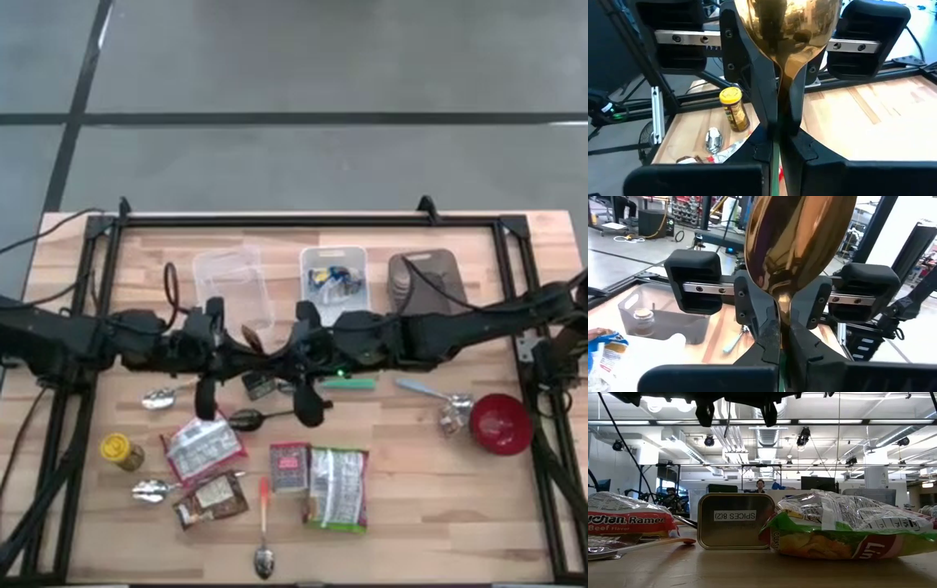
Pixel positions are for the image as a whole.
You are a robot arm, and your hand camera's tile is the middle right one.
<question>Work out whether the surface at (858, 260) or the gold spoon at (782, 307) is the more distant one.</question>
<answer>The surface at (858, 260)</answer>
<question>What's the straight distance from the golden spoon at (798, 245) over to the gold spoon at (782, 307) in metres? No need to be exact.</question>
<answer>Around 0.04 metres</answer>
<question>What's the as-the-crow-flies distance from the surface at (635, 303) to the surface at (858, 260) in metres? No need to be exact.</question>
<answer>Around 0.66 metres</answer>
